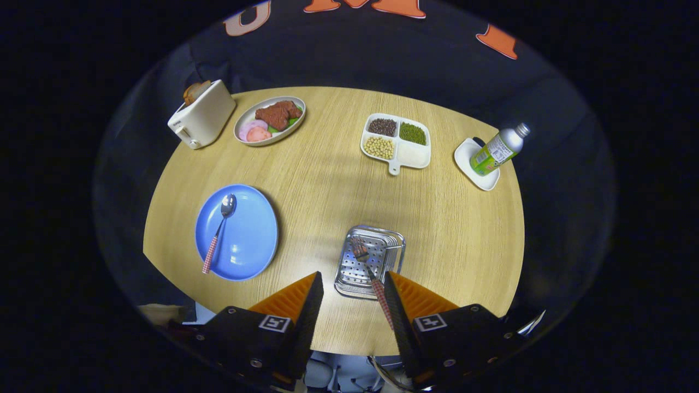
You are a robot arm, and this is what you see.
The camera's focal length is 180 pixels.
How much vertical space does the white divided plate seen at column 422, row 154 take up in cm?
2.4
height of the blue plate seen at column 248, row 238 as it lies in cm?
2.0
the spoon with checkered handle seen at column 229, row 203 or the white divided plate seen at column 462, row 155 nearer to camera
spoon with checkered handle
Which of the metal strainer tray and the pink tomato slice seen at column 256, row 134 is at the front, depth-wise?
metal strainer tray
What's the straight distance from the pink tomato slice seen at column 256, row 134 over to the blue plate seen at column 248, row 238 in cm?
27.6
